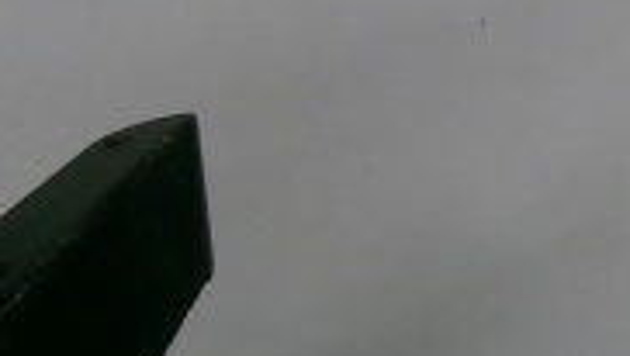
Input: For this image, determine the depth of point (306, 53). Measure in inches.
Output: 7.2 inches.
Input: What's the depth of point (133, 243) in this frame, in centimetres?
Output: Somewhere near 8.4 centimetres.
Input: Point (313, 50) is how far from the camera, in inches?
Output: About 7.2 inches.
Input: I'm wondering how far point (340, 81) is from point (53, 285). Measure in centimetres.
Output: approx 11.3 centimetres
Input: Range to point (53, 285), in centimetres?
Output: Depth: 7.3 centimetres.
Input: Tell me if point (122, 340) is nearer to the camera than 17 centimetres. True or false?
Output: true
